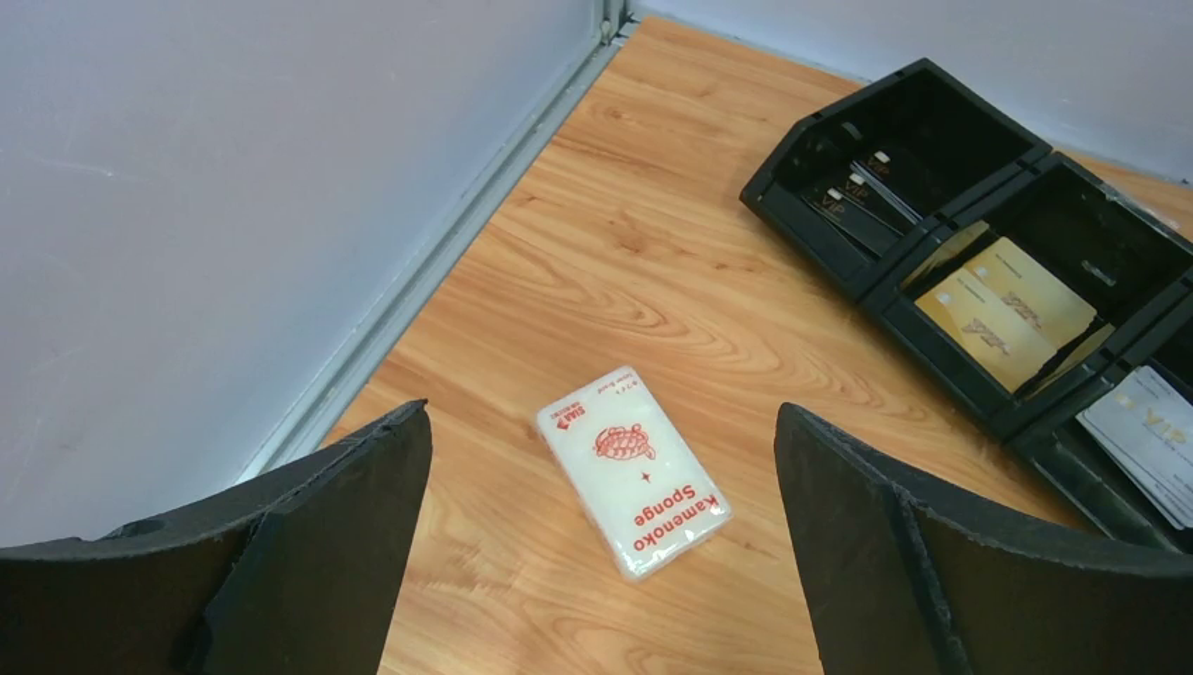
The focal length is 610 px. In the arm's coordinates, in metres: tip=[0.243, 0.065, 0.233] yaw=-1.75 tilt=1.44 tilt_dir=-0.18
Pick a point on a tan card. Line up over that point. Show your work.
Tan card: pixel (1008, 270)
Where the gripper would land: (590, 583)
Error right in the picture ≈ 0.311 m
Error up in the picture ≈ 0.222 m
Picture right, in the arm's axes = (cos(yaw), sin(yaw)) = (cos(-1.75), sin(-1.75)) = (-0.178, -0.984)
Picture up, in the arm's axes = (-sin(yaw), cos(yaw)) = (0.984, -0.178)
Move = error right · picture right + error up · picture up = 0.311 · (-0.178, -0.984) + 0.222 · (0.984, -0.178) = (0.163, -0.346) m
Target = tip + move = (0.243, 0.065) + (0.163, -0.346) = (0.406, -0.281) m
Length of the move = √(0.163² + (-0.346)²) = 0.382 m
Lined up before the move (within 0.02 m)? 0.382 ≥ 0.02, so no
